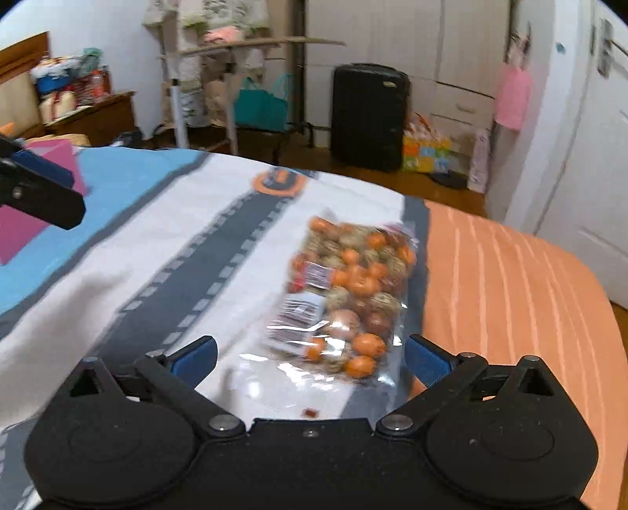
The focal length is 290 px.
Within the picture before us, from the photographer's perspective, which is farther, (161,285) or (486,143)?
(486,143)

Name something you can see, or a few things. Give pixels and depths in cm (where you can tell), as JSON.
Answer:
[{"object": "orange striped sheet", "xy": [502, 282], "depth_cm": 24.8}, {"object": "pink sheet", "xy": [23, 219]}]

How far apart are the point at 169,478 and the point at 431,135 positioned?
1651mm

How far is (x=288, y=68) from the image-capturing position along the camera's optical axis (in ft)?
4.653

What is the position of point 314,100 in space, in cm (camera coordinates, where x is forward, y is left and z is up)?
(145.9, -1.8, 98.4)

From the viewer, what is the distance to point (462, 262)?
0.890 ft

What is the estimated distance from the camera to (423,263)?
26.6 centimetres

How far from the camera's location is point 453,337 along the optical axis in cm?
20.3

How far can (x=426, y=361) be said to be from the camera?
0.111 metres

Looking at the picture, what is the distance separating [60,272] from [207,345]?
0.291m

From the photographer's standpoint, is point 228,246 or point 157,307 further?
point 228,246

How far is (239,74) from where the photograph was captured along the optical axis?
1.297 meters

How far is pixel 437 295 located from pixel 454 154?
4.987 feet

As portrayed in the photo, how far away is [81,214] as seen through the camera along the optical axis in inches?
3.91

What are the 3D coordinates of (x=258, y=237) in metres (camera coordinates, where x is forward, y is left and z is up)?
(0.296, 0.054, 0.037)

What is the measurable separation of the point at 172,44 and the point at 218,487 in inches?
88.66

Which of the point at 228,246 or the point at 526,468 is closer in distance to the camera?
the point at 526,468

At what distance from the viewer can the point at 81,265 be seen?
266 millimetres
